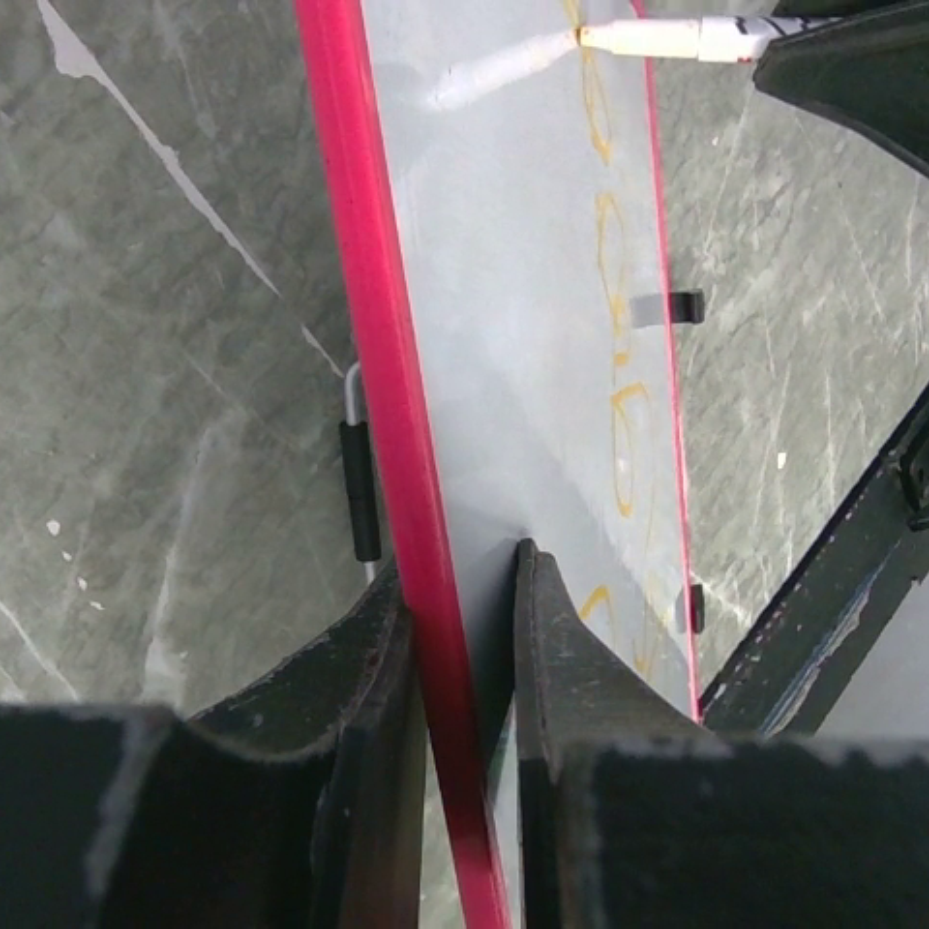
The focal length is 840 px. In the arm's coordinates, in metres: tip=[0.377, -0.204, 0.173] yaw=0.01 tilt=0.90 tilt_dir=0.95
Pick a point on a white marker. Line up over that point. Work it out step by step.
White marker: at (713, 37)
Going straight down, the gripper lands at: (206, 440)
Gap right in the picture ≈ 0.083 m
Gap up in the picture ≈ 0.108 m
Picture right, in the arm's axes = (cos(yaw), sin(yaw)) = (cos(0.01), sin(0.01)) = (1.000, 0.010)
Picture up, in the arm's axes = (-sin(yaw), cos(yaw)) = (-0.010, 1.000)
Move = gap right × picture right + gap up × picture up = 0.083 × (1.000, 0.010) + 0.108 × (-0.010, 1.000) = (0.082, 0.109) m
Goal = tip + move = (0.377, -0.204) + (0.082, 0.109) = (0.459, -0.095) m
Distance to move = √(0.082² + 0.109²) = 0.136 m
Lined up to begin with (within 0.02 m)? 0.136 ≥ 0.02, so no
